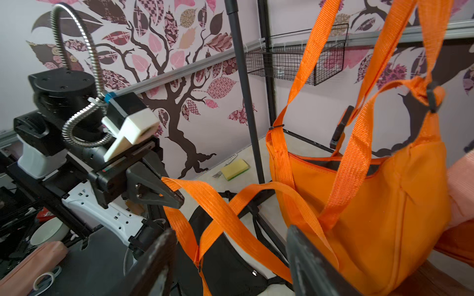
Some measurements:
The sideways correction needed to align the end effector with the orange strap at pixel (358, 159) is 14.3 cm to the right.
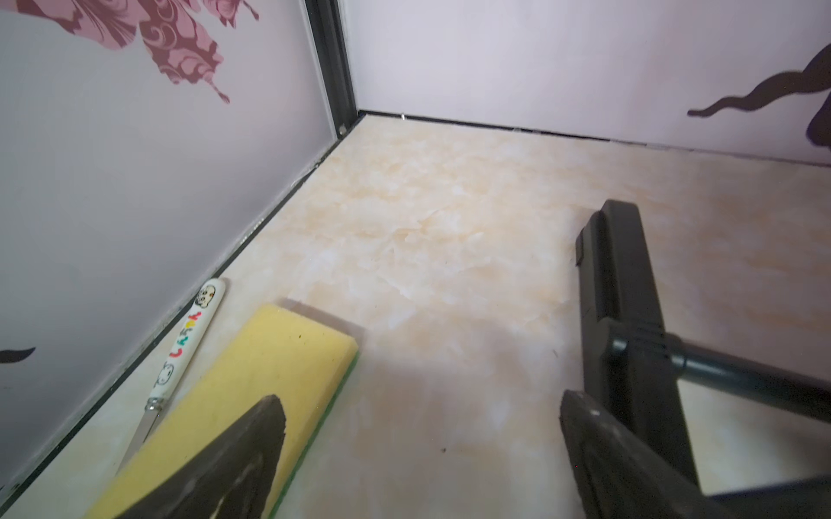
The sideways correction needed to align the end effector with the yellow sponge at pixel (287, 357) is 7.7 cm to the left.
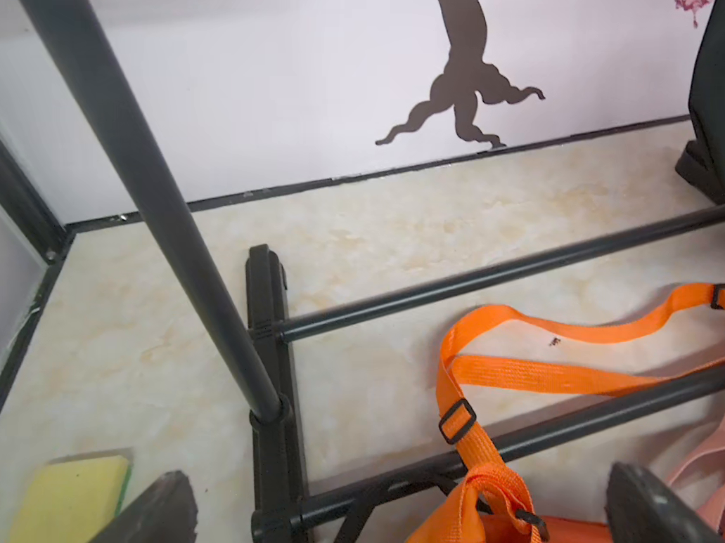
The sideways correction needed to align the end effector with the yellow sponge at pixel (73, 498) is 25.0 cm to the left.
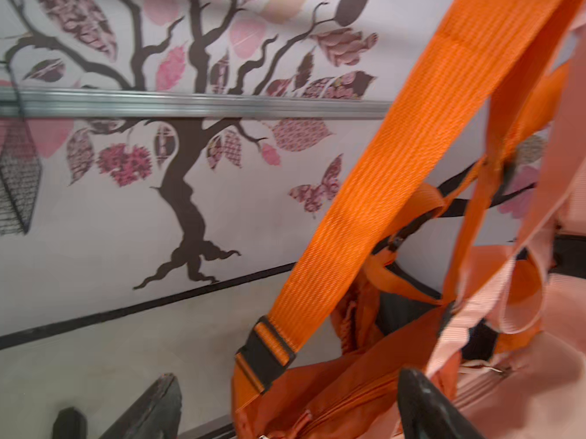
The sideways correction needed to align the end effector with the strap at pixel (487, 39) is 9.5 cm to the right.
